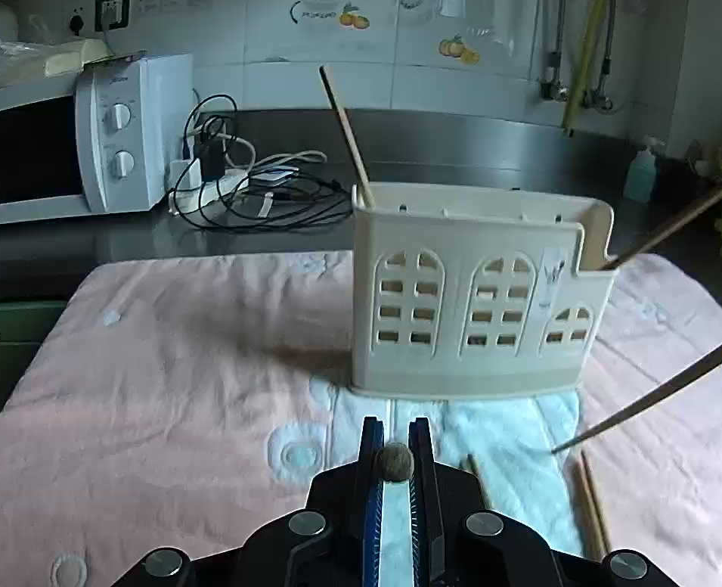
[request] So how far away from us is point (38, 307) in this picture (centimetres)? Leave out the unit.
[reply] 54.3
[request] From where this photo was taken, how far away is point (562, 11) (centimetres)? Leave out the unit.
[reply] 88.6
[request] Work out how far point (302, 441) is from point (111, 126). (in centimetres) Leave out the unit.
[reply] 57.6
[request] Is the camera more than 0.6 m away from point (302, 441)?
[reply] No.
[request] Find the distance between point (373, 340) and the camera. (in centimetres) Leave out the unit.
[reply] 31.9
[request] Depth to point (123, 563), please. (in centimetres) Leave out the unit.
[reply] 20.3
